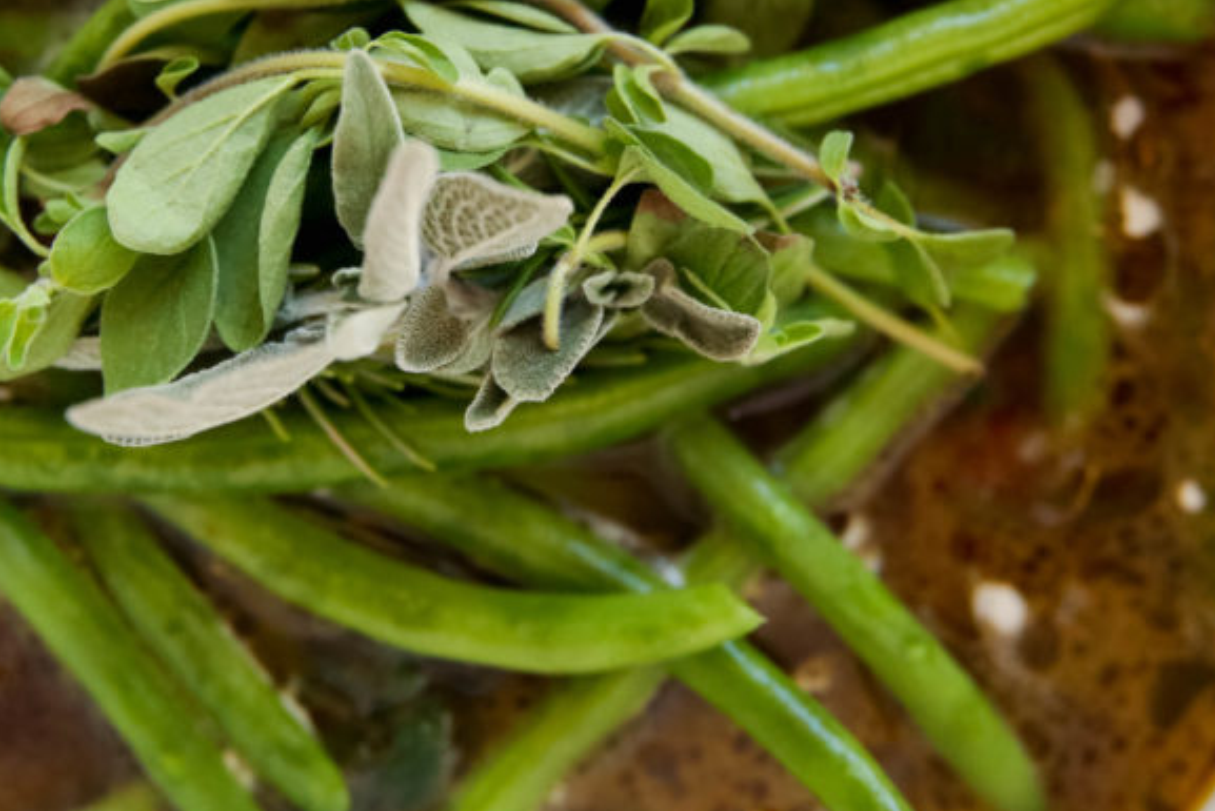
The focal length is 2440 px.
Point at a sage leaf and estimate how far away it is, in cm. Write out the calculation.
Position in the image: (230, 382)
Opposite edges: (74, 426), (399, 314)
Size in pixels = √((399 - 74)² + (426 - 314)²) = 344 px
Actual size ≈ 3.6 cm
Distance = focal length × actual size / size in pixels = 2440 × 3.6 / 344 = 25.5 cm
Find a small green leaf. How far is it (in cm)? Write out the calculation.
Position in the image: (260, 241)
Opposite edges: (230, 348), (295, 135)
Size in pixels = √((295 - 230)² + (348 - 135)²) = 223 px
Actual size ≈ 2.4 cm
Distance = focal length × actual size / size in pixels = 2440 × 2.4 / 223 = 26.3 cm
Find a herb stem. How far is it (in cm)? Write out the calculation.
Position in the image: (887, 323)
Opposite edges: (805, 274), (978, 371)
Size in pixels = √((978 - 805)² + (371 - 274)²) = 198 px
Actual size ≈ 2.5 cm
Distance = focal length × actual size / size in pixels = 2440 × 2.5 / 198 = 30.8 cm
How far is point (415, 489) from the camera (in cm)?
30.3
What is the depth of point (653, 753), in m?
0.319
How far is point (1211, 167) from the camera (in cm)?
32.2
